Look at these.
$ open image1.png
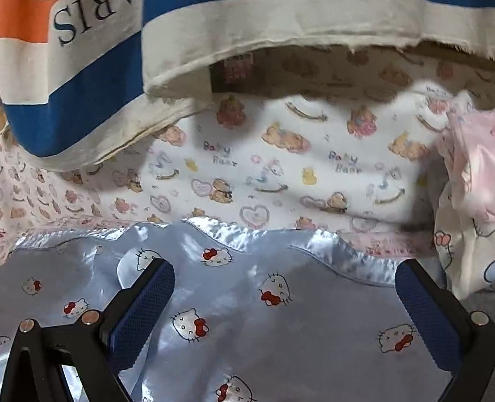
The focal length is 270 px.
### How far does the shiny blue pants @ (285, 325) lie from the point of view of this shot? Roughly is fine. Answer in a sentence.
The camera is 190 millimetres from the shiny blue pants @ (285, 325).

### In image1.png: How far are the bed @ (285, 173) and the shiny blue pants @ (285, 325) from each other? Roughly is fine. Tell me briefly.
Around 153 millimetres.

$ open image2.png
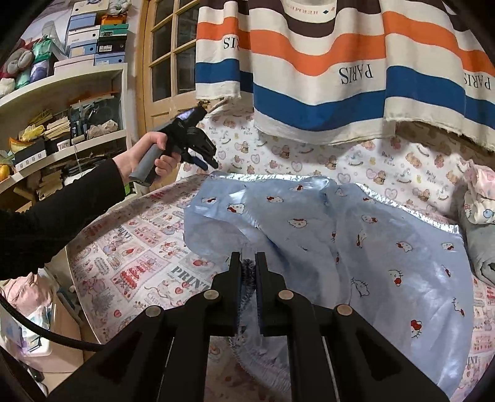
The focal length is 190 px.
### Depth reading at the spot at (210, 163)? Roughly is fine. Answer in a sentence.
That's 439 millimetres.

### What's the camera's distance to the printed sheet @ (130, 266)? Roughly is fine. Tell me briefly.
About 203 millimetres from the camera.

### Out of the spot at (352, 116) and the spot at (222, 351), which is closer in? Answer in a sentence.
The spot at (222, 351) is nearer.

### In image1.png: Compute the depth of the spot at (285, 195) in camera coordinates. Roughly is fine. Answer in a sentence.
It's roughly 292 millimetres from the lens.

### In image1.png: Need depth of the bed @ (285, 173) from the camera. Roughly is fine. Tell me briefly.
Looks like 276 millimetres.

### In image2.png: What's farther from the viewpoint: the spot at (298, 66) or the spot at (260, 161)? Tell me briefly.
The spot at (260, 161), by depth.

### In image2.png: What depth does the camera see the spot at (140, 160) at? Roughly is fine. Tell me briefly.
293 millimetres.

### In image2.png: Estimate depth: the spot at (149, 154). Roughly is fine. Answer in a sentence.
That's 289 millimetres.

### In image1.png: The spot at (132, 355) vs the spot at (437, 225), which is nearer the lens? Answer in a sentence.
The spot at (132, 355) is closest.

